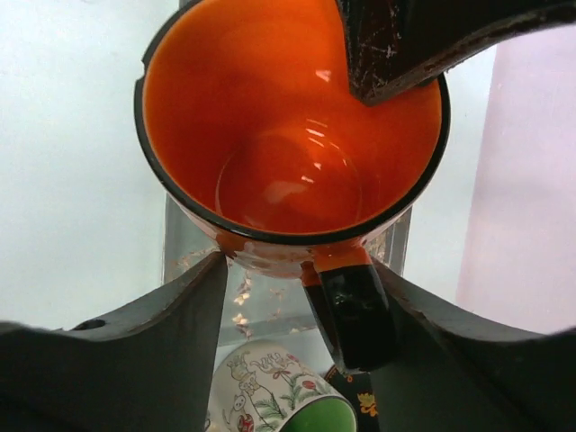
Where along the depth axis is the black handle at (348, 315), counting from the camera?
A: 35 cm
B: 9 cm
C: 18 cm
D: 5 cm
B
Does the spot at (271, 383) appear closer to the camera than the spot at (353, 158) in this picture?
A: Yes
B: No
B
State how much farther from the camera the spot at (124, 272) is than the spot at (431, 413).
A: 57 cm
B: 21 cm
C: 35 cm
B
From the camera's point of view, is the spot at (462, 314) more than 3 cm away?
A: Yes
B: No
A
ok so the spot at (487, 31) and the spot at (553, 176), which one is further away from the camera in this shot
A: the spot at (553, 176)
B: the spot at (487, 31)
A
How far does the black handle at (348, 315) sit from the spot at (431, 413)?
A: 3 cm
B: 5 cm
A
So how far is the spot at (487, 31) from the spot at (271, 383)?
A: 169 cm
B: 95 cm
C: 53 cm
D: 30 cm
D
